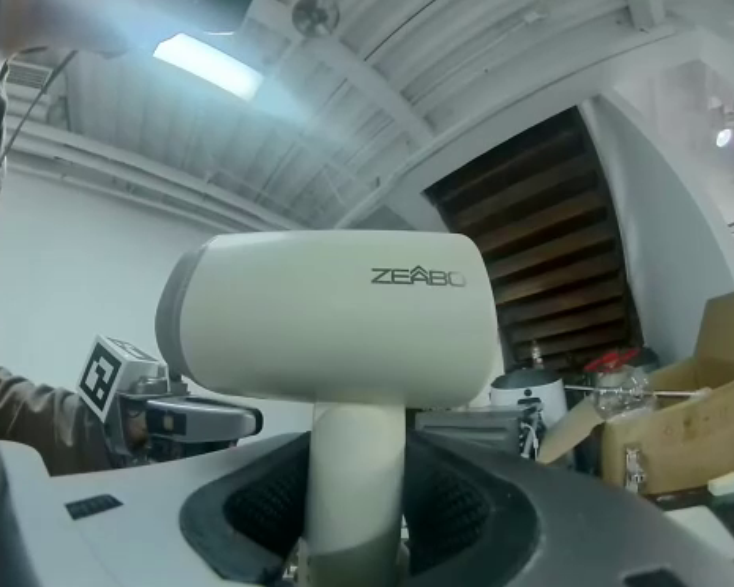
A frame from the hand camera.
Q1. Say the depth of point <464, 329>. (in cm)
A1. Its depth is about 7.7 cm.

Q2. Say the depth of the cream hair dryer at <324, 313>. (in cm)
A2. Its depth is about 7.8 cm.

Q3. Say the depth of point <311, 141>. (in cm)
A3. Its depth is about 159.5 cm.

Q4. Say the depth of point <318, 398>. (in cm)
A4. Its depth is about 8.5 cm.

